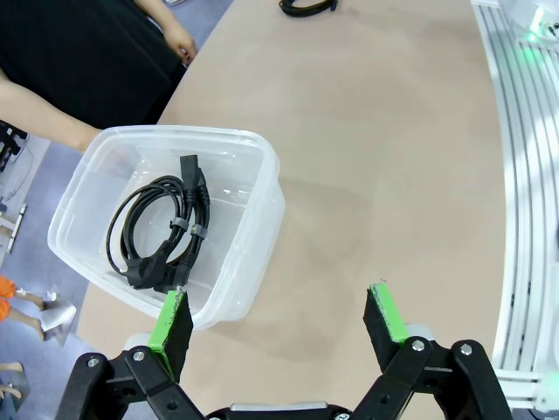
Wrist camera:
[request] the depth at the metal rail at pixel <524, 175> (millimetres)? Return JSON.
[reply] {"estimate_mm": 455}
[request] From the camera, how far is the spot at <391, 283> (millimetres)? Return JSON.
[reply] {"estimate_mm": 334}
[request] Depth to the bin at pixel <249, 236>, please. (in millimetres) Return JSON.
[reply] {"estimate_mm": 291}
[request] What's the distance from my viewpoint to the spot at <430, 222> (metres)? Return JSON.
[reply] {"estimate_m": 0.345}
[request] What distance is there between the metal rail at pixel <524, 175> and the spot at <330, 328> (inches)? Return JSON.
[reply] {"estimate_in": 18.0}
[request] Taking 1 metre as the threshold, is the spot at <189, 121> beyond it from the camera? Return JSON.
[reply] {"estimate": false}
